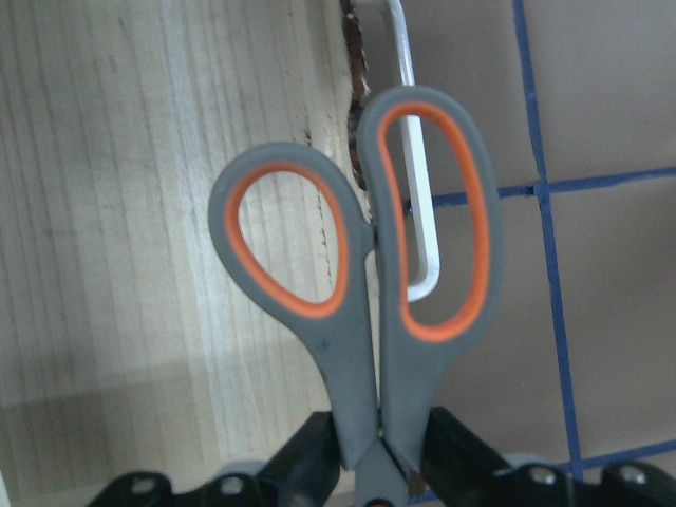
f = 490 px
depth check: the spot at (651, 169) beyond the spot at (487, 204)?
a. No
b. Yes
b
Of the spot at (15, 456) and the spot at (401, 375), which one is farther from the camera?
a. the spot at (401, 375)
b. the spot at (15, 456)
b
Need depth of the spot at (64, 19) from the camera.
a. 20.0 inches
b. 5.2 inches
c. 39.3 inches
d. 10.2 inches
d
